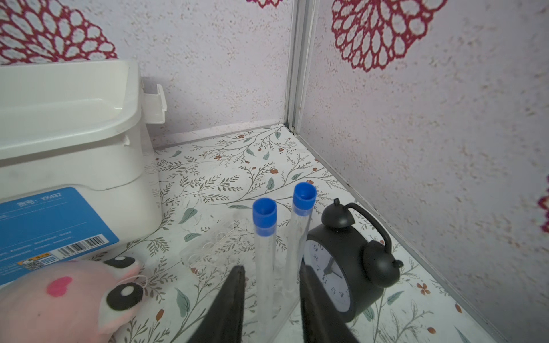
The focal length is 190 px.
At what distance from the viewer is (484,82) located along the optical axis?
0.217 m

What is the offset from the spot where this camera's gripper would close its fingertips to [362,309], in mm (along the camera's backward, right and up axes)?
(-81, 83, -72)

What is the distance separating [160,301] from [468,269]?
1.338ft

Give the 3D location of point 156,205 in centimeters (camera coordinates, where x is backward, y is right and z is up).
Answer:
(-26.7, -16.2, -5.0)

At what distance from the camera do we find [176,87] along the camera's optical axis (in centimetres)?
42.6

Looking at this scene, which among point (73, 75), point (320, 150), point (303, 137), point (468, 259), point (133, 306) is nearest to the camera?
point (133, 306)

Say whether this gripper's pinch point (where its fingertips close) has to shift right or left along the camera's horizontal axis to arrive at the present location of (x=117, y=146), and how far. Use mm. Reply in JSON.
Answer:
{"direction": "left", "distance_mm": 144}

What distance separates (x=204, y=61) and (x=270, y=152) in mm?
237

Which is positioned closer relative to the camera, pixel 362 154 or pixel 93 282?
pixel 93 282

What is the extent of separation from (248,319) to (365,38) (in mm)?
431

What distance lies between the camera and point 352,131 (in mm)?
407

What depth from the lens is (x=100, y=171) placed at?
0.186 m

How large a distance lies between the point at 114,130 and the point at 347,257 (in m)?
0.231

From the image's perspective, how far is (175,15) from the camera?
0.359 meters

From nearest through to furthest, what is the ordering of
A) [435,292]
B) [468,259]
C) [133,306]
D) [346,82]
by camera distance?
1. [133,306]
2. [435,292]
3. [468,259]
4. [346,82]

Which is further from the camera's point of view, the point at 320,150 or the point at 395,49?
the point at 320,150

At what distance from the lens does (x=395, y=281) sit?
0.542 ft

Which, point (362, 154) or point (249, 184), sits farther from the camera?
point (362, 154)

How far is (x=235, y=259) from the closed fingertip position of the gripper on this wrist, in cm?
18.3

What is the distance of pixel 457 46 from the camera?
231mm

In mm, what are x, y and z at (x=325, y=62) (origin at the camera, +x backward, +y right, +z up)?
(-432, 119, 220)

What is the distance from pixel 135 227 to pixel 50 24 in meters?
0.336

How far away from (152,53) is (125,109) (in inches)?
10.44

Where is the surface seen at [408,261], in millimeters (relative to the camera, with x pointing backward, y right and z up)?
(-267, 189, -123)

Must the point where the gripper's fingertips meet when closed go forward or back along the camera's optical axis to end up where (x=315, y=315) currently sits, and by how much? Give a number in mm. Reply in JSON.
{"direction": "back", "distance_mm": 28}

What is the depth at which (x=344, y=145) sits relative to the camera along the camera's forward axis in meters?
0.434

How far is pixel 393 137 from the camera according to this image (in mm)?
328
